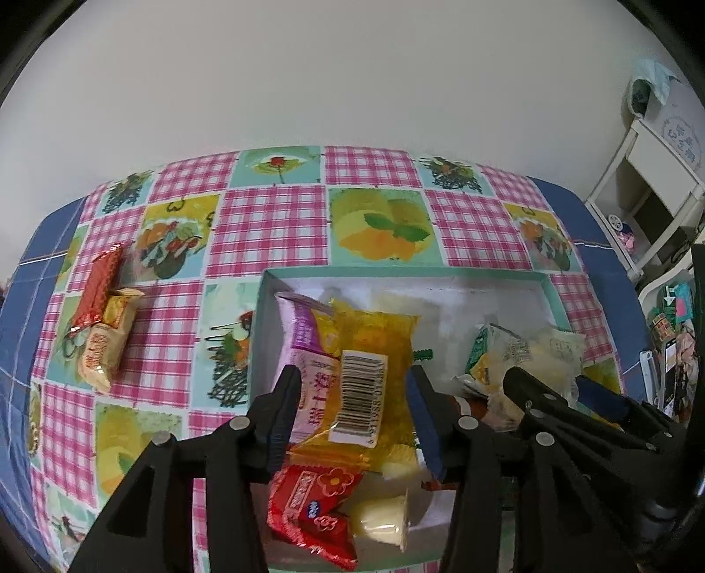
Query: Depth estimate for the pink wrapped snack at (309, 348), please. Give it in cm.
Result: roughly 16.6 centimetres
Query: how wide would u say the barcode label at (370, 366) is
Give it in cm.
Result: roughly 2.2 centimetres
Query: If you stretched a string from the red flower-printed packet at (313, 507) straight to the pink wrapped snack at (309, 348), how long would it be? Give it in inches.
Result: roughly 3.8 inches
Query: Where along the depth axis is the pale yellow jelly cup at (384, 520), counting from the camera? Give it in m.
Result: roughly 0.124 metres
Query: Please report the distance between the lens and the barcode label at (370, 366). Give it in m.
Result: roughly 0.139 metres
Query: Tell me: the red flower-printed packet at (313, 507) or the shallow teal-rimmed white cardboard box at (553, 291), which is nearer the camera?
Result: the red flower-printed packet
